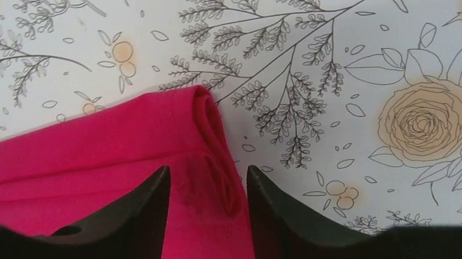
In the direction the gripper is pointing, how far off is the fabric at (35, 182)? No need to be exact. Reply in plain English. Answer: Along the tool axis, the fabric at (35, 182) sits beyond the tool tip by 1 inch.
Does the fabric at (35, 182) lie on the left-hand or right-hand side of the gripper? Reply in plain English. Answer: Compared with the jaws, the fabric at (35, 182) is off to the left.
